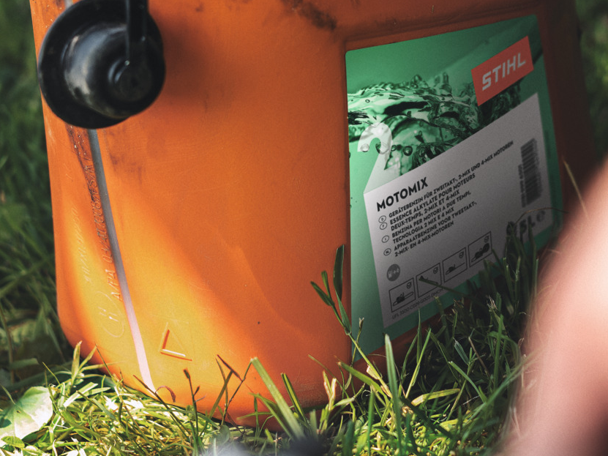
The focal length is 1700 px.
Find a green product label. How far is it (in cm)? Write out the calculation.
Location: (444, 167)
Edge pixels: (372, 348), (495, 23)
Span in pixels = sqrt((495 - 372)^2 + (348 - 23)^2) = 347 px
Real span: about 14.1 cm
Depth = focal length * real span / span in pixels = 1700 * 14.1 / 347 = 69.1 cm
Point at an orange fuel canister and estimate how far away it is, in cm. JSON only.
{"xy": [268, 22], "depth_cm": 63.4}
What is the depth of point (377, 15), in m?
0.661
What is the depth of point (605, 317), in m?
0.395
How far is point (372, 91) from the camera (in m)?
0.662
